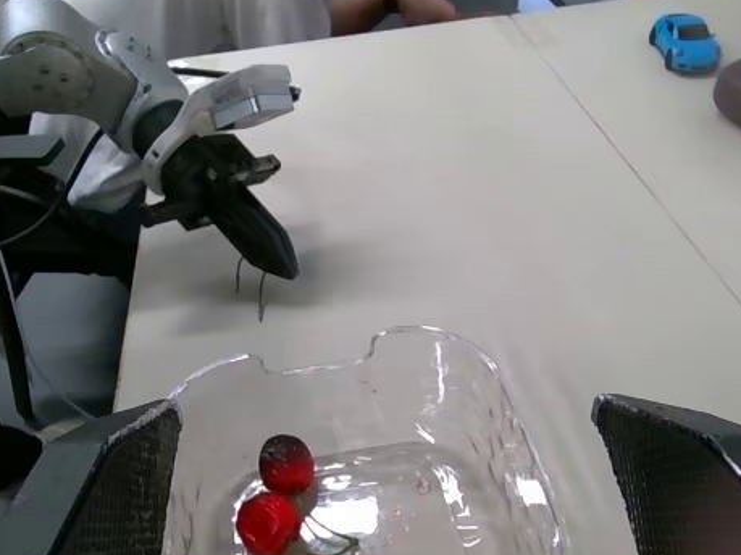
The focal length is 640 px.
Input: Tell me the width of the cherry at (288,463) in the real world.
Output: My estimate is 1.1 inches.
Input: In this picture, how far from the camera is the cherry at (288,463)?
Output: I'd say 12.5 inches.
